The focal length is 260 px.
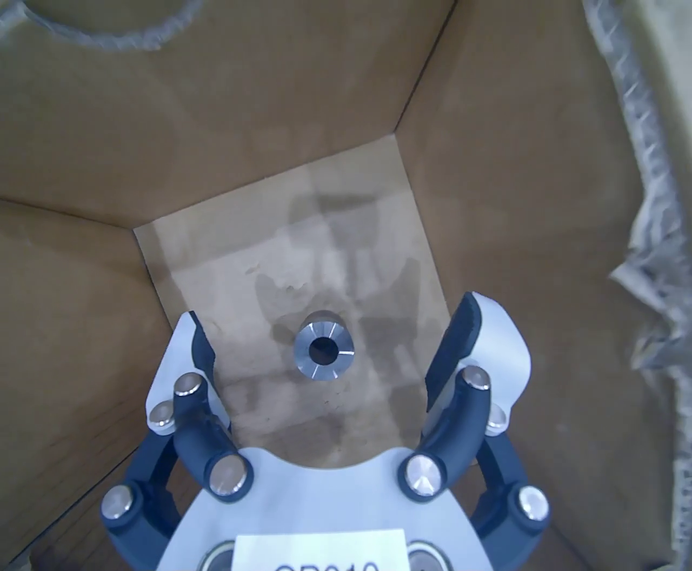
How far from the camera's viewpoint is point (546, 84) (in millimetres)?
76

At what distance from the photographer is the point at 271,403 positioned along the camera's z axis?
0.725ft

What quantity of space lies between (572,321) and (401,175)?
156 millimetres

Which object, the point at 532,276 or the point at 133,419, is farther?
the point at 133,419

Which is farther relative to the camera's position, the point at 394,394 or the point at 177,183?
the point at 394,394

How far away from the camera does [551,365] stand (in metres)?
0.119

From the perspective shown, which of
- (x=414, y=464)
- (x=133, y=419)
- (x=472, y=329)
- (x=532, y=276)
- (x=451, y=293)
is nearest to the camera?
(x=414, y=464)

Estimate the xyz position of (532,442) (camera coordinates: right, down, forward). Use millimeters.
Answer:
(119, 91, 154)

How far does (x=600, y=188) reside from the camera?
0.072 metres

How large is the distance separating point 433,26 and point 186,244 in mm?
208

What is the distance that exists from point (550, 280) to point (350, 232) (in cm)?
13.6

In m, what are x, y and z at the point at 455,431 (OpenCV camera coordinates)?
(0.031, 0.036, 0.068)

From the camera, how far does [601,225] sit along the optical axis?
0.076 meters

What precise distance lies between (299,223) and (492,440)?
179 millimetres

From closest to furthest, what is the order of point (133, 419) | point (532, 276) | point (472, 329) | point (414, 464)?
point (414, 464) → point (472, 329) → point (532, 276) → point (133, 419)

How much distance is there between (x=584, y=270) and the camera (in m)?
0.088

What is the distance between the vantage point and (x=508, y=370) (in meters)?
0.081

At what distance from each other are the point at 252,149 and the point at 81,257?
12.2cm

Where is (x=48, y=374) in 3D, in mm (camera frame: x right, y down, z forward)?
(-136, 37, 115)

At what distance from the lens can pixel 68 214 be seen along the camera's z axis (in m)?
0.148

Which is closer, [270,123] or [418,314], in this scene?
[270,123]

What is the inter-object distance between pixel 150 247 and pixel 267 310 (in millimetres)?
106

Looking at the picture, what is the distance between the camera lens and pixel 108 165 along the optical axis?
122 millimetres
